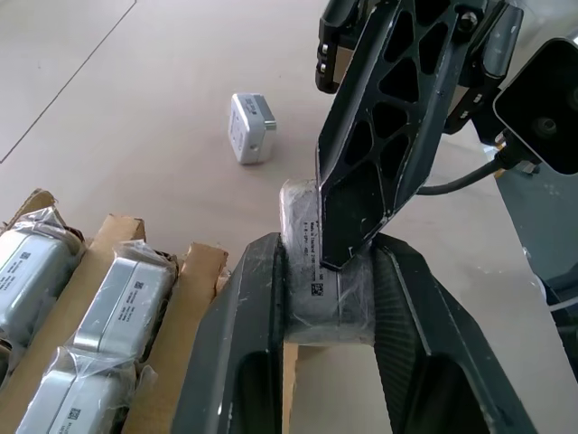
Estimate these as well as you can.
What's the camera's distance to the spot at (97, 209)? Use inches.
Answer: Around 8.5 in
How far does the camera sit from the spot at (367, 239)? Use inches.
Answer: Around 3.3 in
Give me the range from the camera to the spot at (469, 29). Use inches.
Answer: Around 3.3 in
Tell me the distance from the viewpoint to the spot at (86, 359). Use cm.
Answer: Around 12.2 cm
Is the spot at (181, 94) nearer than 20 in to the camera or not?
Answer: Yes
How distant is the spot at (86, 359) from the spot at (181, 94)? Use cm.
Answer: Around 23.7 cm
